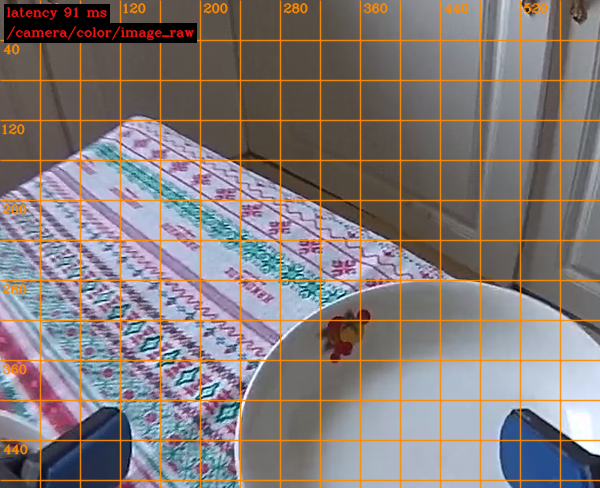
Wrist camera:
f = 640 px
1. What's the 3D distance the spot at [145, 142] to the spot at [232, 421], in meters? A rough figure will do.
0.29 m
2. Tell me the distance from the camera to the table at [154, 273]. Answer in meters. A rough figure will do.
0.40 m
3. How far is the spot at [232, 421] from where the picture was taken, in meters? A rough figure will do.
0.31 m
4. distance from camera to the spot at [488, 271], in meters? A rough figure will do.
1.02 m
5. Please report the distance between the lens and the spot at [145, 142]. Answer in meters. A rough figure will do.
0.52 m
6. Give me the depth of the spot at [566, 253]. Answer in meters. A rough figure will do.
0.89 m
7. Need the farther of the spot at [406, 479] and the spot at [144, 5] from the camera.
the spot at [144, 5]
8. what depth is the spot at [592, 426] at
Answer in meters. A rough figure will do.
0.27 m
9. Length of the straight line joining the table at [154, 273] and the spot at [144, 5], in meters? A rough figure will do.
0.77 m
